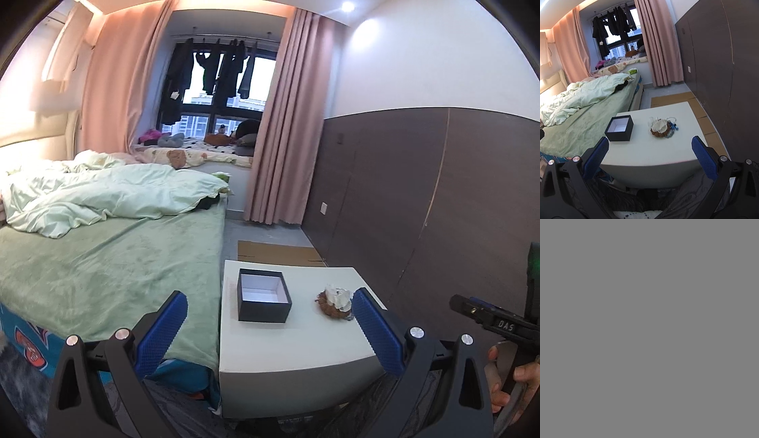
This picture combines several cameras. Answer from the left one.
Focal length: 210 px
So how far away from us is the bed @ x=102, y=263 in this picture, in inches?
17.0
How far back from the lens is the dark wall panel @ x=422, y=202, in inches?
29.3
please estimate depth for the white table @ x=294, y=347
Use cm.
36.0
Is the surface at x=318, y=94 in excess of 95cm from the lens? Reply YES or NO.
YES
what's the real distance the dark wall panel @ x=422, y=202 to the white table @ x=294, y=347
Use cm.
82.4
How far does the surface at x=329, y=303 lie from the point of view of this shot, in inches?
18.0
